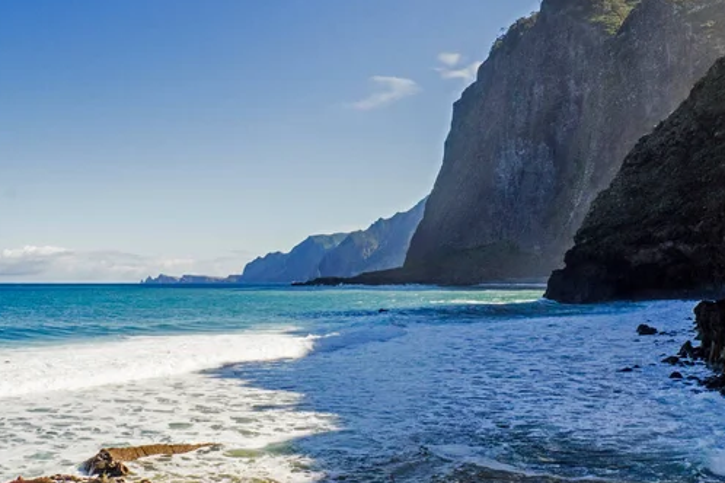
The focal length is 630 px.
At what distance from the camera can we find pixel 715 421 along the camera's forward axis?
10.2 metres

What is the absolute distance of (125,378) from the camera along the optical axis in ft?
55.0

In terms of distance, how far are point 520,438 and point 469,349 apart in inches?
467

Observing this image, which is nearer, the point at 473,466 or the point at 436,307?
the point at 473,466

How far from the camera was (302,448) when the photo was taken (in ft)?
30.1

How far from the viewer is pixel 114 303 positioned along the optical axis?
220 ft

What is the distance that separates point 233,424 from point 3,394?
6841 millimetres

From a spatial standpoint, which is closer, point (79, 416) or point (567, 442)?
point (567, 442)

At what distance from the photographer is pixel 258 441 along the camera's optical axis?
970 cm

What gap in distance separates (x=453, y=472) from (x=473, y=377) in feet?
26.6

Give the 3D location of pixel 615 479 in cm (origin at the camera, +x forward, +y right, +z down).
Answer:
(735, 296, 279)

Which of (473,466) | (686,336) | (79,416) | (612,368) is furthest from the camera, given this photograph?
(686,336)

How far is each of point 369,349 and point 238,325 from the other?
1551 centimetres

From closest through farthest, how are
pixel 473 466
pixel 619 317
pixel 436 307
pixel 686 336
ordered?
pixel 473 466
pixel 686 336
pixel 619 317
pixel 436 307

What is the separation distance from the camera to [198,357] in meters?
20.6

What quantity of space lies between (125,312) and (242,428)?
143ft

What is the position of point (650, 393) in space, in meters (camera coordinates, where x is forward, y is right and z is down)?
(12.94, 5.92, 3.14)

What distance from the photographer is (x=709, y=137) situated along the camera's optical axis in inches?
1288

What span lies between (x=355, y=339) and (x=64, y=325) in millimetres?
18448

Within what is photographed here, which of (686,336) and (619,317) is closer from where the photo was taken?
(686,336)

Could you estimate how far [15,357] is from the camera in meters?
21.0

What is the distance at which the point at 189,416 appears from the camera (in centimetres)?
1178

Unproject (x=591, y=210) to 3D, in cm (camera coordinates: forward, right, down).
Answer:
(4348, 1579, -214)
